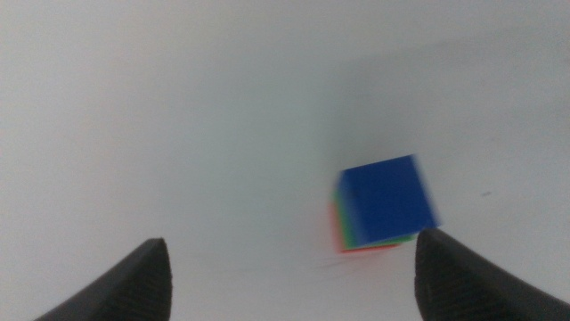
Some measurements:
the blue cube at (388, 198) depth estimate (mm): 272
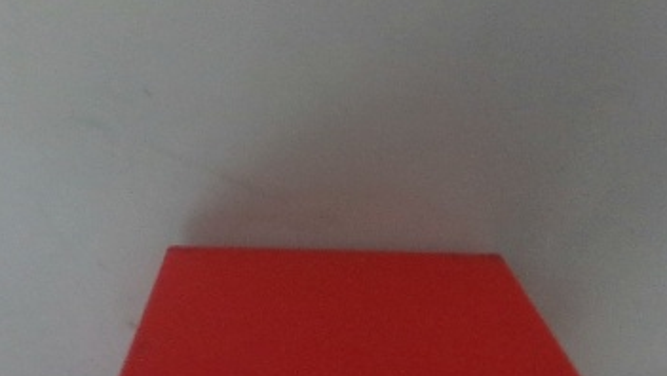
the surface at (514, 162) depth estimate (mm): 133
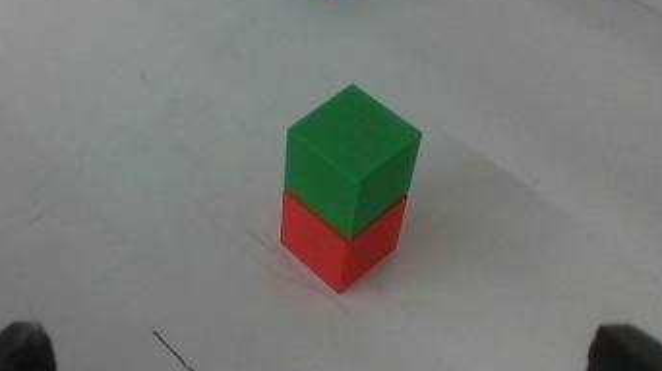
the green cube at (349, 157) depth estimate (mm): 443
